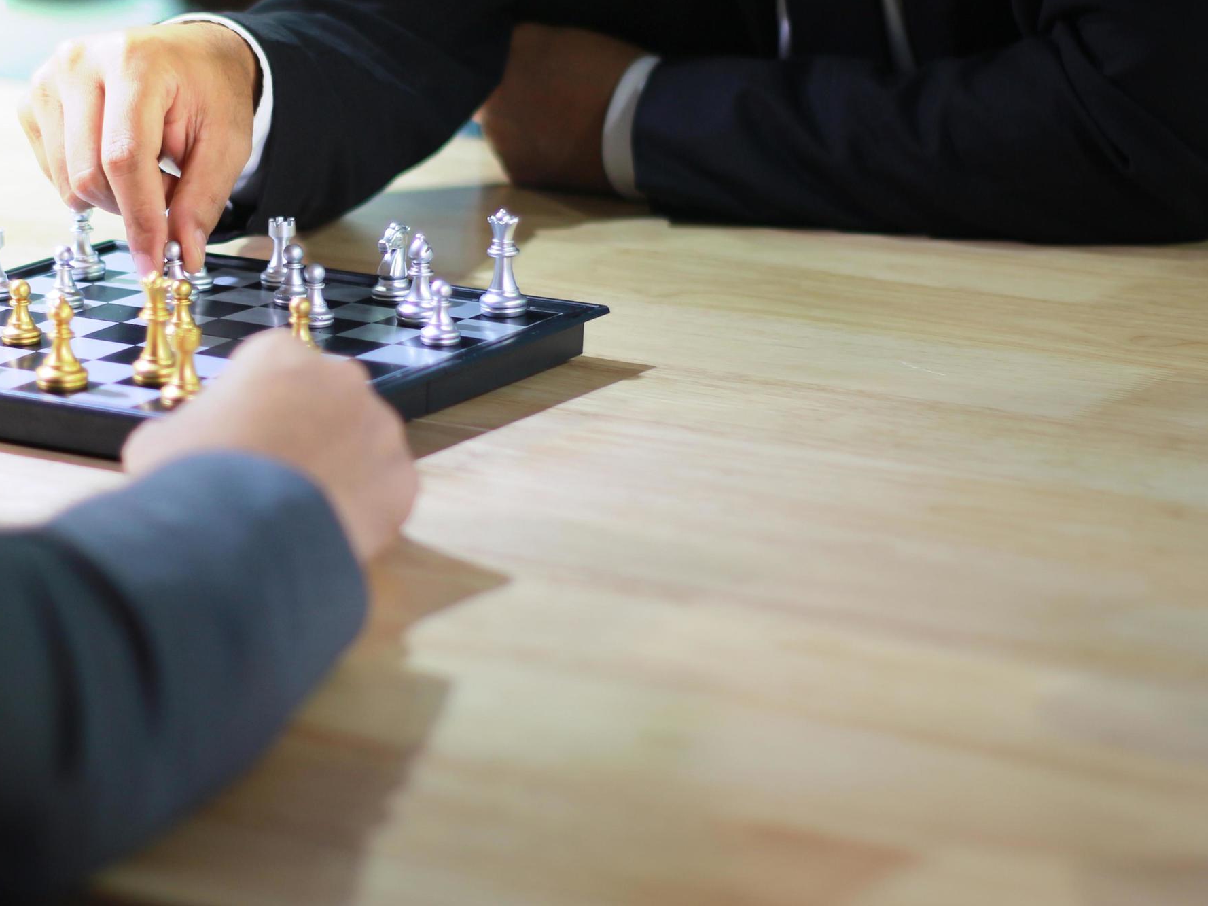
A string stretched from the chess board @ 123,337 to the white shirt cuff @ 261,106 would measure 22.6 cm.
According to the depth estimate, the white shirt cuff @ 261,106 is 128.6 cm from the camera.
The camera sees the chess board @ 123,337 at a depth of 108.5 cm.
